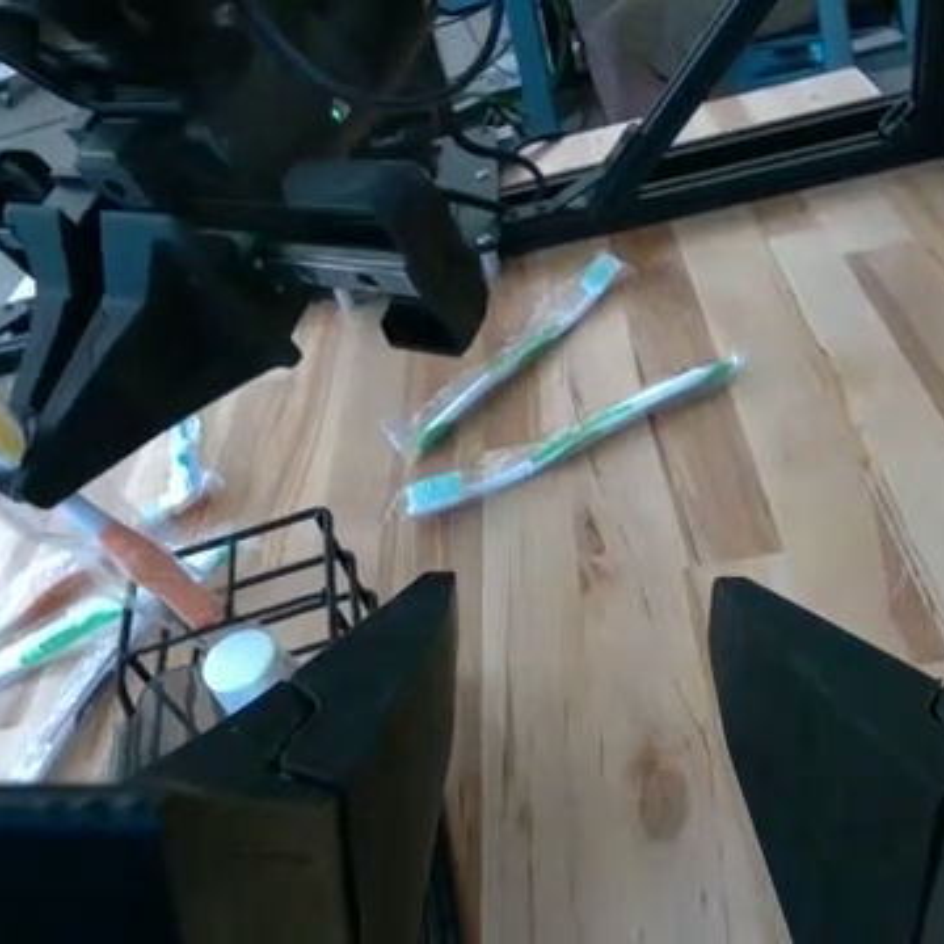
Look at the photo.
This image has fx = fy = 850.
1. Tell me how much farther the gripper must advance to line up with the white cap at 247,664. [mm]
Close to 118 mm.
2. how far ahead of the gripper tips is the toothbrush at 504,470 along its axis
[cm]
The toothbrush at 504,470 is 31.1 cm ahead.
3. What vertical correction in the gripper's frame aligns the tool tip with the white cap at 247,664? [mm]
It's 80 mm down.
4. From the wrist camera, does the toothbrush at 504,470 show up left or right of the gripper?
That's left.
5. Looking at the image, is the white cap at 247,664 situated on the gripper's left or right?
Left, as far as I can tell.
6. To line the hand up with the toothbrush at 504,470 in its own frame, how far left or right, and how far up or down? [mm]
Move 12 mm left and 87 mm down.
